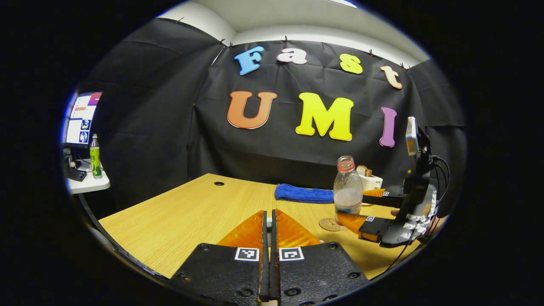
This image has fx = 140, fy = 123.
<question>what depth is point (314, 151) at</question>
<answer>approximately 71.9 cm</answer>
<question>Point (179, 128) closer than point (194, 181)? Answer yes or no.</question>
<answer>no</answer>
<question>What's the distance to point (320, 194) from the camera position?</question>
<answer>approximately 60.0 cm</answer>
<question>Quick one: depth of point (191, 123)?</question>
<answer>approximately 75.2 cm</answer>
